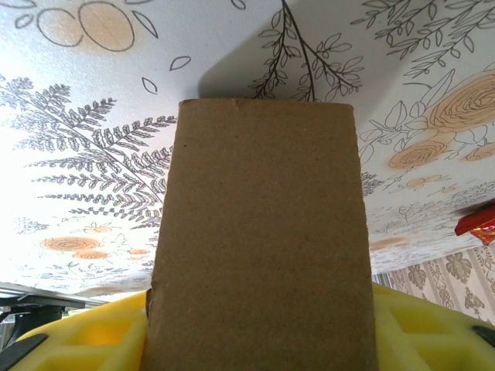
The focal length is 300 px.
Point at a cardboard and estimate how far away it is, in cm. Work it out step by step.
Position in the image: (261, 284)
Edges: (159, 234), (366, 234)
Apparent size = 366 − 159 = 207 px
Real size ≈ 4.9 cm
Depth = focal length × real size / apparent size = 300 × 4.9 / 207 = 7.1 cm
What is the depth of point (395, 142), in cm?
13.5
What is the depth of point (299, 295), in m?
0.067
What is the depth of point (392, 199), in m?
0.212
